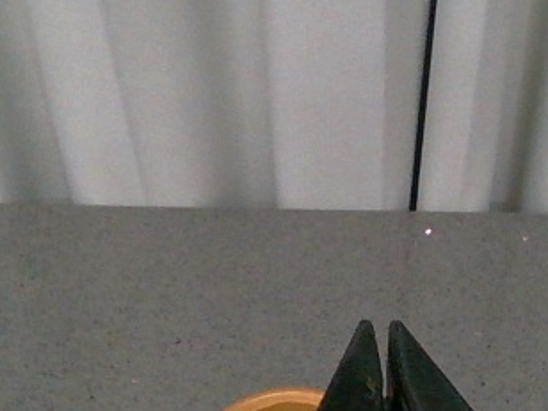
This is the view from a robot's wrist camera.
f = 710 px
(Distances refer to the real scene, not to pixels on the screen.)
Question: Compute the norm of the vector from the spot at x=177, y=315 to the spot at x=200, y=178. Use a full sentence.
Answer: Going straight from the spot at x=177, y=315 to the spot at x=200, y=178 covers 16.2 cm.

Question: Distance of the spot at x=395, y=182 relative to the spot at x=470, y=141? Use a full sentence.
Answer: As the crow flies, the spot at x=470, y=141 to the spot at x=395, y=182 is 7.6 cm.

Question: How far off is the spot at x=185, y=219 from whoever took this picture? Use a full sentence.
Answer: Looking through the camera, the spot at x=185, y=219 is about 64.1 cm away.

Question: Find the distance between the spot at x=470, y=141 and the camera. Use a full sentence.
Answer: From where the picture was taken, the spot at x=470, y=141 is about 59.2 cm away.

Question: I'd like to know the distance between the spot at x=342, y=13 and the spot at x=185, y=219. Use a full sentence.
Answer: A string stretched from the spot at x=342, y=13 to the spot at x=185, y=219 would measure 23.1 cm.

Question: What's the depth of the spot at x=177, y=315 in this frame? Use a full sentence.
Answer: The depth of the spot at x=177, y=315 is 53.4 cm.

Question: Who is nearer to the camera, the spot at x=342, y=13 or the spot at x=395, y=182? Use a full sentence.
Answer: In the comparison between the spot at x=342, y=13 and the spot at x=395, y=182, the closer to the camera is the spot at x=342, y=13.

